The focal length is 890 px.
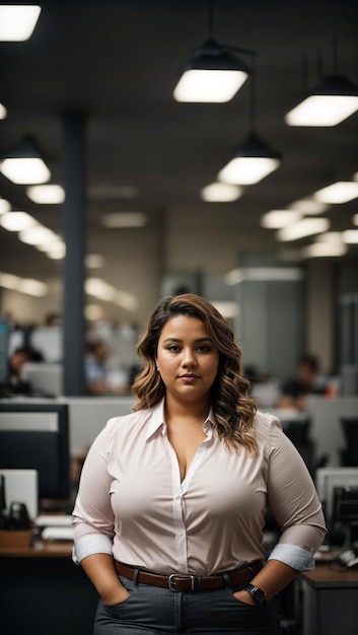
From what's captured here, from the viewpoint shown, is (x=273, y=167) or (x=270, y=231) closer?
(x=273, y=167)

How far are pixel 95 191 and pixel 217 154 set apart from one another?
9.01 ft

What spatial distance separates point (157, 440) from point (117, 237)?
13869mm

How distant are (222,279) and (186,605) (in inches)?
509

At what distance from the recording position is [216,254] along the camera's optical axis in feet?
48.9

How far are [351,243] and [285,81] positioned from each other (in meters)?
7.62

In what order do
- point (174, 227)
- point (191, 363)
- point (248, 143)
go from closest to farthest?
point (191, 363), point (248, 143), point (174, 227)

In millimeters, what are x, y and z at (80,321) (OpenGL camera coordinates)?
(-817, -29, -7418)

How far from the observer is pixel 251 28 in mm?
5836

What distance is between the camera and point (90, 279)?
1714 cm

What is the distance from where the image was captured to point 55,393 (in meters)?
7.46

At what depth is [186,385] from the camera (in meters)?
2.36

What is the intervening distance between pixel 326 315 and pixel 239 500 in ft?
44.5

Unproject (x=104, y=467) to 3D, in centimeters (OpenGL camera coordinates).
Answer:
(-20, -41, -244)

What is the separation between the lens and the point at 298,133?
8562mm

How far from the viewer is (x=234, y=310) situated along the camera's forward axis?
15.5 metres

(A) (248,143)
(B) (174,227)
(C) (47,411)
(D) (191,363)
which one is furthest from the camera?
(B) (174,227)

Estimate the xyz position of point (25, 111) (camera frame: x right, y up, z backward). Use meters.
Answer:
(-1.35, 1.82, -7.87)

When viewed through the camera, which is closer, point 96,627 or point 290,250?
point 96,627

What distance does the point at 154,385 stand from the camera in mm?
2514

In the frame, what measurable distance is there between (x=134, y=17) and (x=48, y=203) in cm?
299

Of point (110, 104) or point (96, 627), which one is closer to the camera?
point (96, 627)

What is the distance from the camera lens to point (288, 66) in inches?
262
